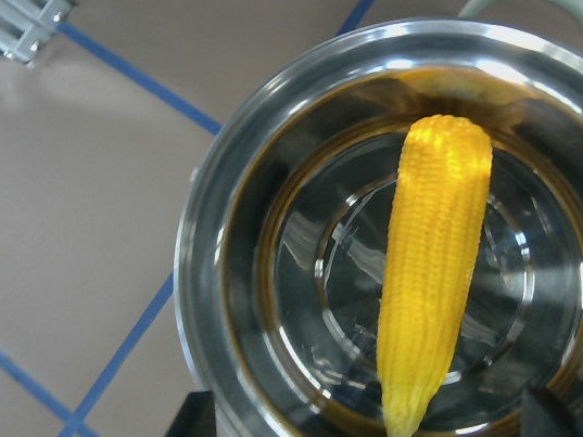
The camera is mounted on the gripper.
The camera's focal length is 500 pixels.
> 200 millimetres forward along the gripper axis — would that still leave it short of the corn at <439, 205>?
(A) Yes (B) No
B
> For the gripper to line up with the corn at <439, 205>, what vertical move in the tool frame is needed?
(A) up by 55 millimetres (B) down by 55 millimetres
A
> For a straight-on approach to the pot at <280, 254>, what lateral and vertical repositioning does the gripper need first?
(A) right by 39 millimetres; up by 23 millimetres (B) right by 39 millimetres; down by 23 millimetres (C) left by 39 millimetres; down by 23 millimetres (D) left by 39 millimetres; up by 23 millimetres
D
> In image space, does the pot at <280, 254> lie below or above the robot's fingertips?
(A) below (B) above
B
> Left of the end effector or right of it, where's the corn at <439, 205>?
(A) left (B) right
B
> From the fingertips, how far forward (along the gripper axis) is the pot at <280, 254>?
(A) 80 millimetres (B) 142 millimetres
B
